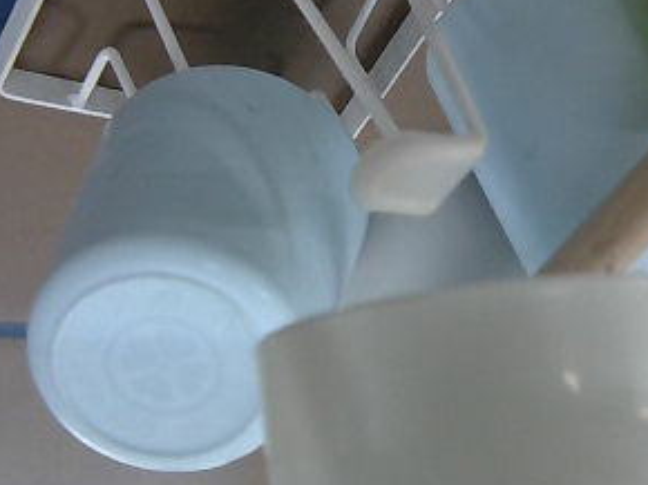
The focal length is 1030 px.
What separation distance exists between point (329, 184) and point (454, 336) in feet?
0.462

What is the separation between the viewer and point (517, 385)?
0.352 ft

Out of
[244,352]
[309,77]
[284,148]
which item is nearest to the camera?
[244,352]

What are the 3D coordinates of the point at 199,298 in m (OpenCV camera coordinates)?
(-0.024, 0.011, 0.209)

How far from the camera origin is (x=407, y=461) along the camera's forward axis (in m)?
0.112

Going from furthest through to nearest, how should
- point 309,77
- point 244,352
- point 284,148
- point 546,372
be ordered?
point 309,77 → point 284,148 → point 244,352 → point 546,372

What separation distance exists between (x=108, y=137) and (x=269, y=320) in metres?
0.077

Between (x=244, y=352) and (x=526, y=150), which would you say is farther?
(x=526, y=150)

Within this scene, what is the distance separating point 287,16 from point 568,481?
276 mm

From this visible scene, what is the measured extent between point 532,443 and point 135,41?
0.272m

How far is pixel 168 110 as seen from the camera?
24.9 cm

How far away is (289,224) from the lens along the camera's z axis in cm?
22.5

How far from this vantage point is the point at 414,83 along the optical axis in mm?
401

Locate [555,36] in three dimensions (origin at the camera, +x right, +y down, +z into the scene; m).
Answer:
(0.056, -0.050, 0.247)

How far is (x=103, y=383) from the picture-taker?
216mm

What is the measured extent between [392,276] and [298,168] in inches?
2.22

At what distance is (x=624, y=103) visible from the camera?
237 millimetres

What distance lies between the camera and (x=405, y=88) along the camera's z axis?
402mm

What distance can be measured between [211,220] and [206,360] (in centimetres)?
2.8

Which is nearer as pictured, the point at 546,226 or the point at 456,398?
the point at 456,398

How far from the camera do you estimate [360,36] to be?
0.374 m

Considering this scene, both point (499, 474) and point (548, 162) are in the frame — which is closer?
point (499, 474)

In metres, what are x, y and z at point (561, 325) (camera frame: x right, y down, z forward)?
(0.025, 0.009, 0.108)
